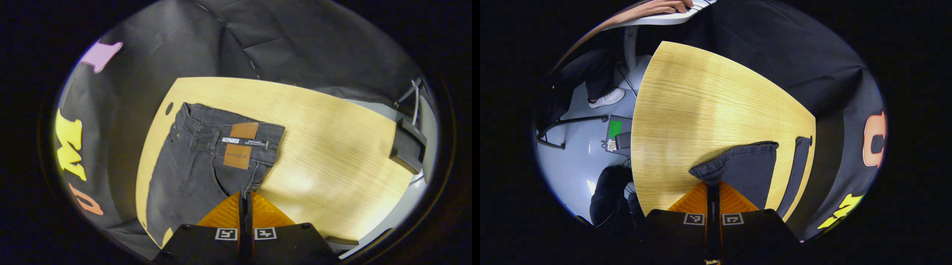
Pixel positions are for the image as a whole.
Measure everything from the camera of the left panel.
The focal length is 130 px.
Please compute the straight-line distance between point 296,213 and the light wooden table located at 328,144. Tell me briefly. It comes to 10.3 centimetres.
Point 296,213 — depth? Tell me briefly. I'd estimate 11.1 centimetres.
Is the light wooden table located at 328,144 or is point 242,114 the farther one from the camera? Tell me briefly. Point 242,114 lies farther out.
